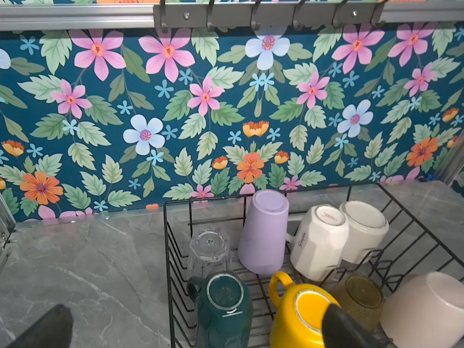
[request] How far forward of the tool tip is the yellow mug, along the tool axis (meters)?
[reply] 0.126 m.
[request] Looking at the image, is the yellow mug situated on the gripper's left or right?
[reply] Right.
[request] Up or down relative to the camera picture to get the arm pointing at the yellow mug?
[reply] Down.
